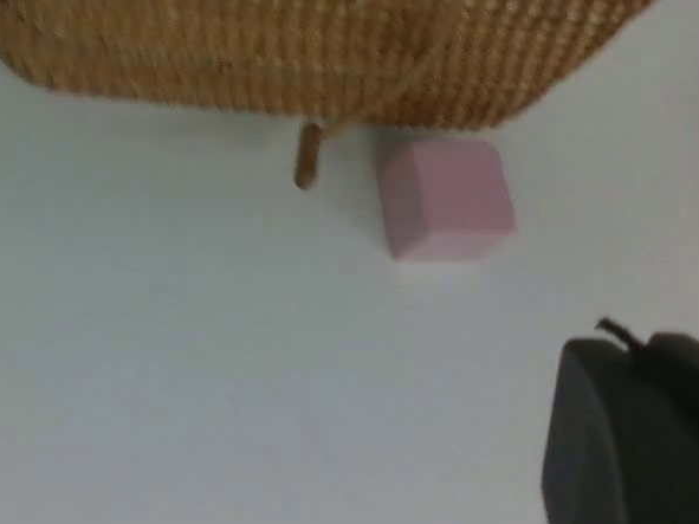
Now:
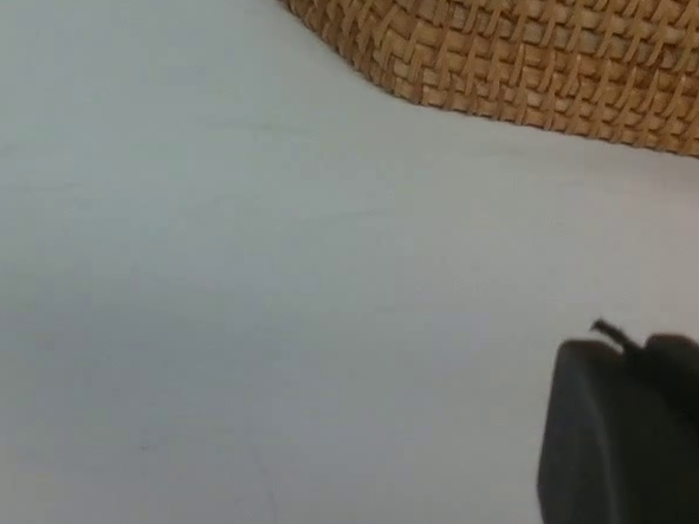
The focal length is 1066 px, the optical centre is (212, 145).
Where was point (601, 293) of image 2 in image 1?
[168, 244]
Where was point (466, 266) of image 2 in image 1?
[71, 235]
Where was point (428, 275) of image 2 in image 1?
[41, 246]
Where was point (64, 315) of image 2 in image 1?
out of view
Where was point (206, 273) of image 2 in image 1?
out of view
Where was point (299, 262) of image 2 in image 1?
out of view
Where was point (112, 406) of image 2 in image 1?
out of view
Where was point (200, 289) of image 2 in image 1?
out of view
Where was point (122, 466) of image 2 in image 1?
out of view
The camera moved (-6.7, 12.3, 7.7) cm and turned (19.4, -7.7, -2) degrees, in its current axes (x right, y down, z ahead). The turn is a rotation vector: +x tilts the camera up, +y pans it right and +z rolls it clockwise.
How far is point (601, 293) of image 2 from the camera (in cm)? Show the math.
In image 1: (168, 244)
Lens distortion: small
With the camera's turn undone = (168, 244) rotated by (-19.4, 7.7, 2) degrees = (305, 638)
Disparity in y = 638 − 293 = 345 px
Pixels from centre = 638 − 145 = 493 px
Depth = (focal length × move down − pixels from centre × move ahead) / disparity = (1066 × 12.3 − 493 × 7.7) / 345 = (13111.8 − 3796.1) / 345 = 9315.7 / 345 = 27.0 cm
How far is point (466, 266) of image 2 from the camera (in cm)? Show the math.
In image 1: (71, 235)
Lens distortion: small
With the camera's turn undone = (71, 235) rotated by (-19.4, 7.7, 2) degrees = (200, 619)
Disparity in y = 619 − 266 = 353 px
Pixels from centre = 619 − 145 = 474 px
Depth = (focal length × move down − pixels from centre × move ahead) / disparity = (1066 × 12.3 − 474 × 7.7) / 353 = (13111.8 − 3649.8) / 353 = 9462 / 353 = 26.8 cm
